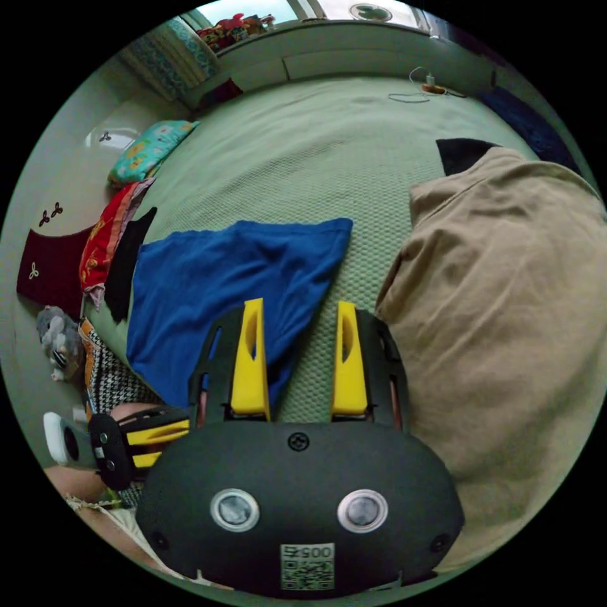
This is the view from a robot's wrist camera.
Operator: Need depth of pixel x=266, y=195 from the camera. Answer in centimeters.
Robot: about 26.4 centimeters
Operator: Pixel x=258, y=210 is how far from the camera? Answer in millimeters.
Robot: about 260 millimeters
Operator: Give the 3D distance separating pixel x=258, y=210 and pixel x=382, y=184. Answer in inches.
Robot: about 7.8 inches
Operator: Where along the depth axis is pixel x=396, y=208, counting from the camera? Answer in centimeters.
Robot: about 19.0 centimeters
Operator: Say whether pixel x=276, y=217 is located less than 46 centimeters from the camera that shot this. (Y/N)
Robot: Y
